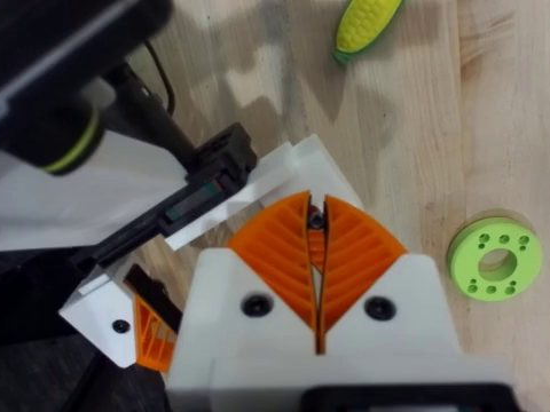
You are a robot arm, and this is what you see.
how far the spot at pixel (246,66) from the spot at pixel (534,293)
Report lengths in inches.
14.8 inches
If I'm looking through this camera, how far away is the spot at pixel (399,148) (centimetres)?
37.8 centimetres
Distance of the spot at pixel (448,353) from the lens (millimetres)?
119 millimetres
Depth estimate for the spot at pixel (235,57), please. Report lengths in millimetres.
355 millimetres
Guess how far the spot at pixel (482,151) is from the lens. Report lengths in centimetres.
37.4 centimetres
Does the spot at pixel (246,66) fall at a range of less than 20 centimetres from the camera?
no
